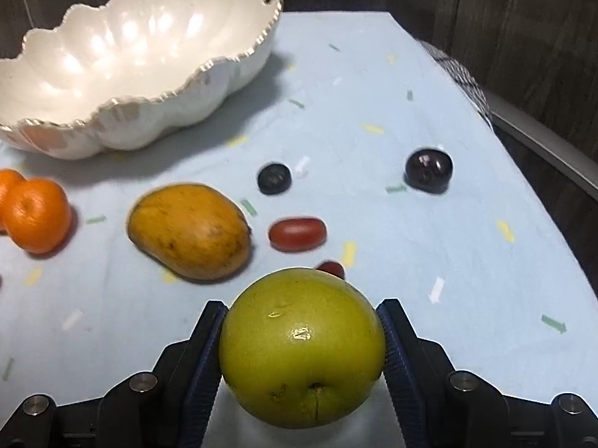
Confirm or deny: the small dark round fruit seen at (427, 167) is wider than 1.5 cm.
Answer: yep
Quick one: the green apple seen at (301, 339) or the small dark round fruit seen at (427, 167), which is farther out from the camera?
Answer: the small dark round fruit
